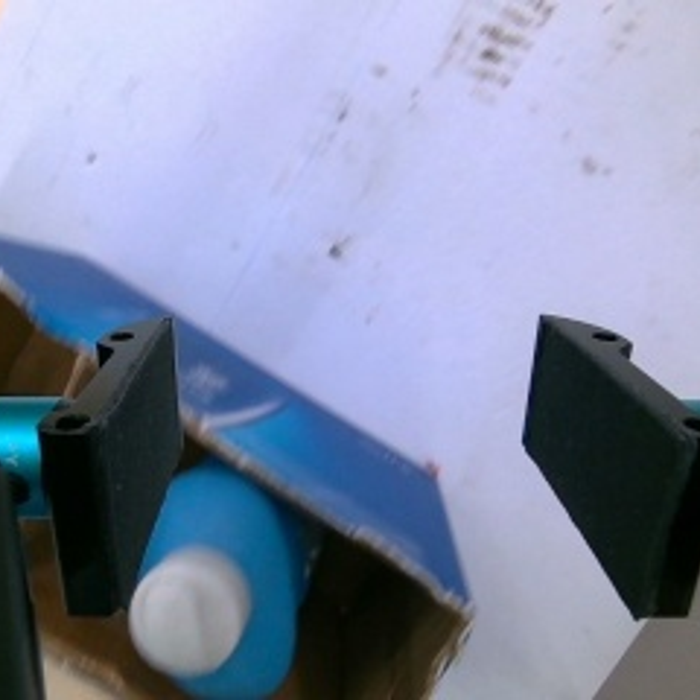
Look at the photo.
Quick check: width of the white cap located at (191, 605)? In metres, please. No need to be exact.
0.04
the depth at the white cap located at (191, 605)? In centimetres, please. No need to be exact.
18
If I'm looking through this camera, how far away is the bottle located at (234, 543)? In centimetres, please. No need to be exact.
19
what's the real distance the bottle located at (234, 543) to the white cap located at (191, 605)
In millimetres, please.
23
